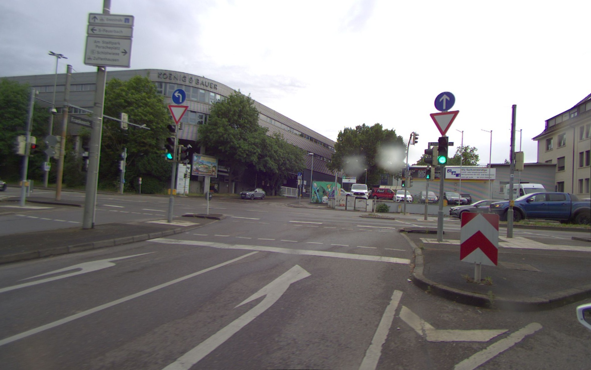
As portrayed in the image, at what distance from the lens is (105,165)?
39972 millimetres

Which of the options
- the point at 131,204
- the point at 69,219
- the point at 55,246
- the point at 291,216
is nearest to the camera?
the point at 55,246

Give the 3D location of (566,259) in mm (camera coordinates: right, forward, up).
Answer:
(5366, 6059, -1389)

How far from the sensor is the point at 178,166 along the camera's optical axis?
41.4 m

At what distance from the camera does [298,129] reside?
70478 mm

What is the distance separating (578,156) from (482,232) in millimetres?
46659

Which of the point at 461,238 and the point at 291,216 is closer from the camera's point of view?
the point at 461,238

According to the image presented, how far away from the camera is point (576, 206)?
1653cm

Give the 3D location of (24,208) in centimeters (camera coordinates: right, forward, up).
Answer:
(-1180, 1311, -90)

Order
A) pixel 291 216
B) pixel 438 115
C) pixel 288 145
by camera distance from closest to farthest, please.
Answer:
pixel 438 115 → pixel 291 216 → pixel 288 145

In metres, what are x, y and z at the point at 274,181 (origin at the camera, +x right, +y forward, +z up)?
(-4.33, 55.58, 0.97)

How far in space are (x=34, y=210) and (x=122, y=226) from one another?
7.24m

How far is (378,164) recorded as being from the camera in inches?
2772

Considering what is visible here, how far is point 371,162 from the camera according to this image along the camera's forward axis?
6886 centimetres

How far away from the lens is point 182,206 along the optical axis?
1847cm

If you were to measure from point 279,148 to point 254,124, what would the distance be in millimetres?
5495

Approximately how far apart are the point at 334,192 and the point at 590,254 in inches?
1073

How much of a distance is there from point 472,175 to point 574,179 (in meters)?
11.2

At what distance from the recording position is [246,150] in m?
42.0

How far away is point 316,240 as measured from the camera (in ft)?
27.0

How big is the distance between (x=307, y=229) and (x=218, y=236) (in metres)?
3.14

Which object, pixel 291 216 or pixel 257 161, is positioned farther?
pixel 257 161
